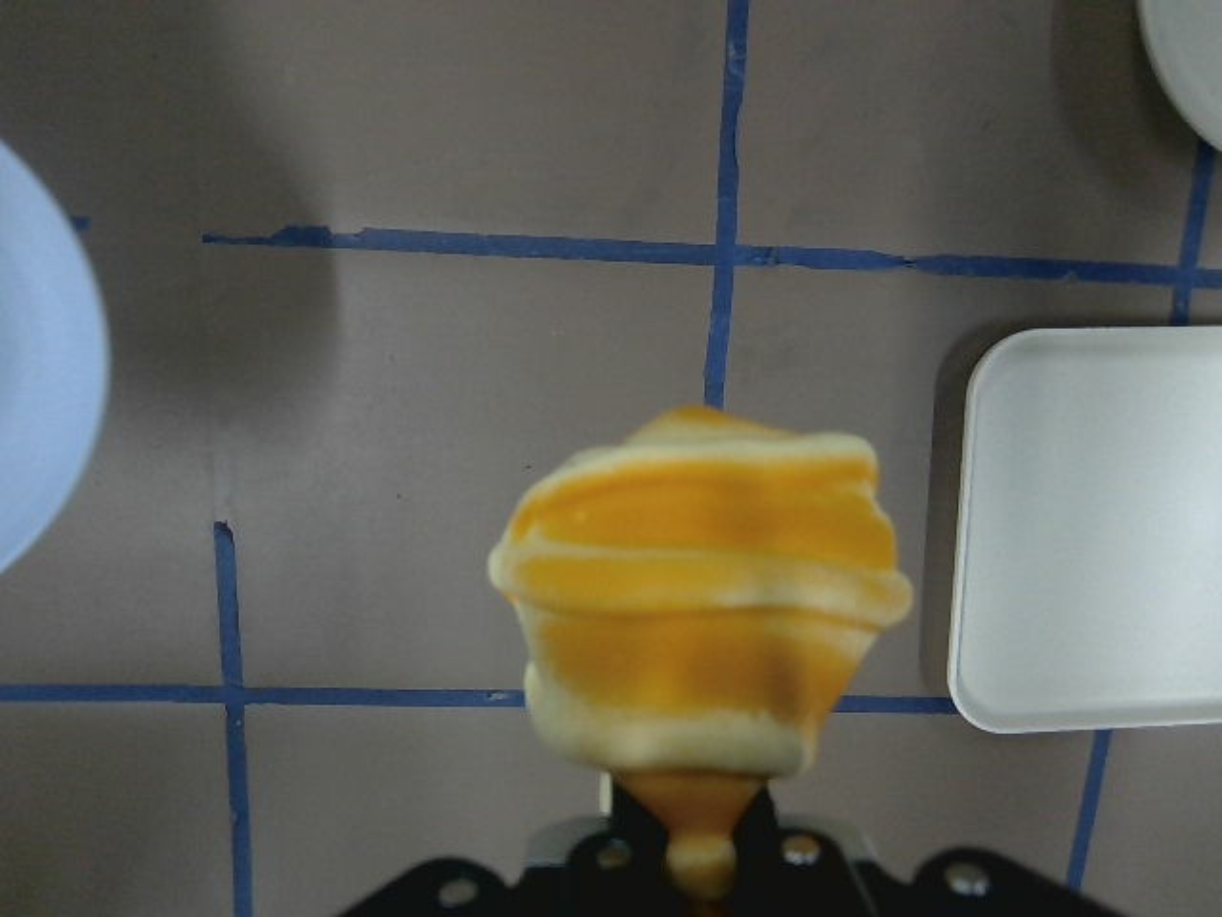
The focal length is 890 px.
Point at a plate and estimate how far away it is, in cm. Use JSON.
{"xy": [1089, 549], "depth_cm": 47.2}
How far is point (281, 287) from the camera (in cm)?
41.6
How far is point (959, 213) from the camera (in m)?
0.429
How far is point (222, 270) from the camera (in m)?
0.412
